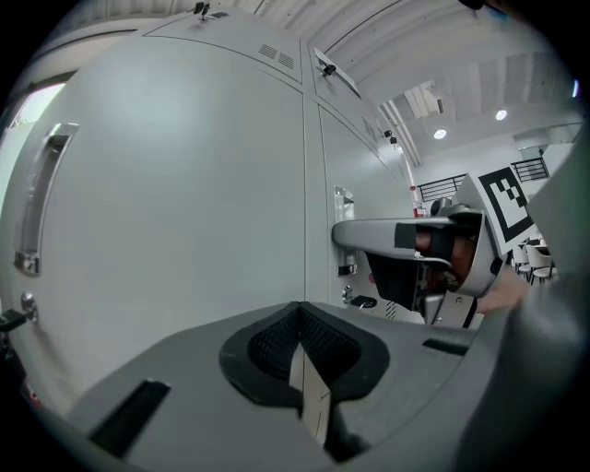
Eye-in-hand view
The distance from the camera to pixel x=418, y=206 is 61 centimeters.
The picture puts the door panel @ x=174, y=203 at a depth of 7 centimeters.
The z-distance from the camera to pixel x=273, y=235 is 10 centimeters.
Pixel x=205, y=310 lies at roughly 7 centimeters from the camera.
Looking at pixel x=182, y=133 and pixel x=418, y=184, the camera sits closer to pixel x=182, y=133.
